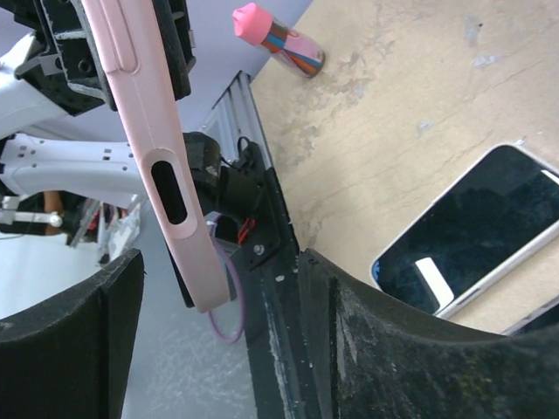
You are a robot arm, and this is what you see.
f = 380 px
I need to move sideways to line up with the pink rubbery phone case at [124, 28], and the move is 1.9 centimetres left.
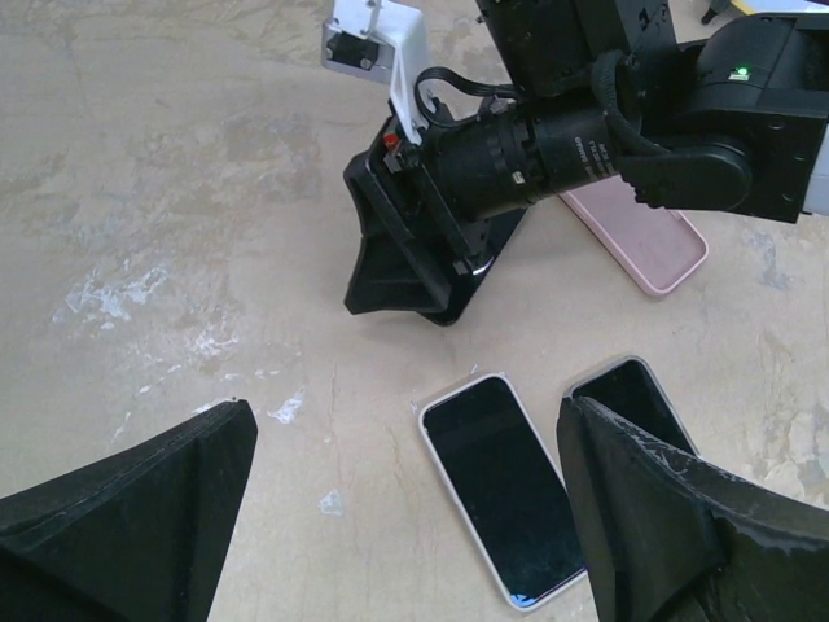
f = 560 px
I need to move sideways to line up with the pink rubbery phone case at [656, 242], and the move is 19.7 centimetres right.
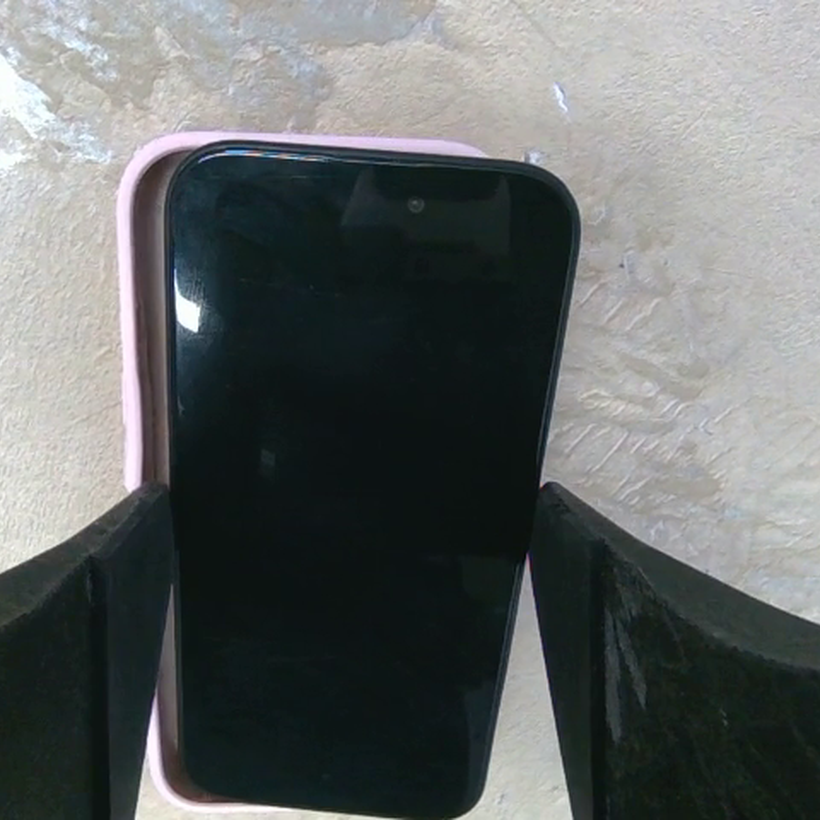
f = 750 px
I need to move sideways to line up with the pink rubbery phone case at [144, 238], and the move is 4.1 centimetres left.
